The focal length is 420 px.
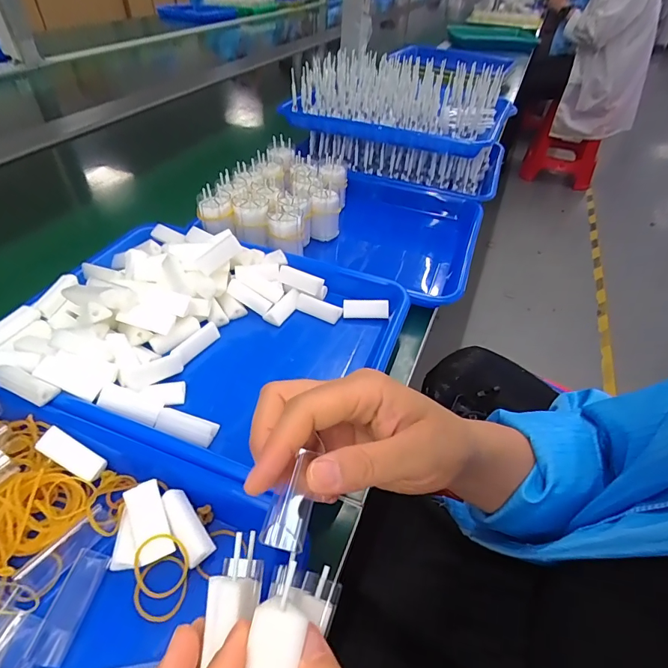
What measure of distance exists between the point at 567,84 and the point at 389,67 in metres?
1.984

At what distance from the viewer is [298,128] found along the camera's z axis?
2.173 ft

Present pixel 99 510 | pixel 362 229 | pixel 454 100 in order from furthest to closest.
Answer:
pixel 454 100
pixel 362 229
pixel 99 510

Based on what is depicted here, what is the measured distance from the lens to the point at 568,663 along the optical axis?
230mm

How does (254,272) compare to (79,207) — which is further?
(79,207)

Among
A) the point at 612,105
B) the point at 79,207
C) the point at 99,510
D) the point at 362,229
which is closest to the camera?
the point at 99,510

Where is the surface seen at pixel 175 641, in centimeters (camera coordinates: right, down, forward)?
(-6.1, 11.8, 16.1)

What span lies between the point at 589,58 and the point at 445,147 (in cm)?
207.2

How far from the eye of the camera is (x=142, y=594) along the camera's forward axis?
24.3cm

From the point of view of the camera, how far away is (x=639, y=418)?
0.268m

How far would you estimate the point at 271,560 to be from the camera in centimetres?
19.5

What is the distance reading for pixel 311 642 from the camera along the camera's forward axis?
0.518 feet

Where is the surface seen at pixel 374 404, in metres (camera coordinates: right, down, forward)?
(0.020, 0.035, 0.209)

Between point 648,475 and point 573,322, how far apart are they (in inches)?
66.17

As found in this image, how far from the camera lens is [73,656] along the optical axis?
0.227m

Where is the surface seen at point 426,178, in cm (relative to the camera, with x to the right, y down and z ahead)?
(15.0, -25.1, 67.6)

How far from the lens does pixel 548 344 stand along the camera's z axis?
1.758m

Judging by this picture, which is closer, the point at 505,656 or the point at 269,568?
the point at 269,568

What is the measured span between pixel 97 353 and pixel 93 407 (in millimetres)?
48

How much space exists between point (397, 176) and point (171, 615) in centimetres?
62.3

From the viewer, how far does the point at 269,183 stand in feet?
1.677

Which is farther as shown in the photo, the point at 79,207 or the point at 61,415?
the point at 79,207

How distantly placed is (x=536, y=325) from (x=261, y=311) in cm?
157.2
